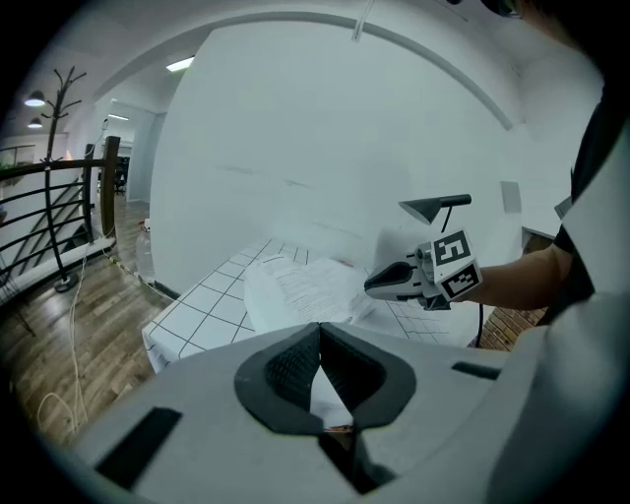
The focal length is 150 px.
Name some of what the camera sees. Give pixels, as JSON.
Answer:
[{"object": "pages", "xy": [317, 288]}]

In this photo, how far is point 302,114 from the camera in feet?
1.814

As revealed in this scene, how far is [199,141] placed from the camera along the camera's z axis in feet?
1.924

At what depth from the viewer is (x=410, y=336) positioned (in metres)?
0.353

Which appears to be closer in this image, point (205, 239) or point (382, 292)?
point (382, 292)

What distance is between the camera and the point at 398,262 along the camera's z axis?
0.269m

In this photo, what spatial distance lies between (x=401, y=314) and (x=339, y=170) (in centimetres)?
64.7

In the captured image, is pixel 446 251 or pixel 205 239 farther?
pixel 205 239

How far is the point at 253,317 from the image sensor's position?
27.7 centimetres

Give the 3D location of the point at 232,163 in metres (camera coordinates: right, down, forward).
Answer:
(-0.419, -0.435, 0.630)

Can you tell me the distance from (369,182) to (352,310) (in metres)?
0.575

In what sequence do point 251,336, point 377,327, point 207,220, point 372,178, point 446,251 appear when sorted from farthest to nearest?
point 207,220 → point 372,178 → point 377,327 → point 251,336 → point 446,251

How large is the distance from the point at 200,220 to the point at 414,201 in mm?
1076

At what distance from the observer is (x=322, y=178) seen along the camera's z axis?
2.129ft

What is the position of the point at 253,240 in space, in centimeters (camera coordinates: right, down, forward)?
(-32.8, -4.9, 74.3)

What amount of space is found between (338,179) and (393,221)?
0.350 m

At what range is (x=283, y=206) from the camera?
69.1 cm

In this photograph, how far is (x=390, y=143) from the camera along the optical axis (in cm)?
58.1
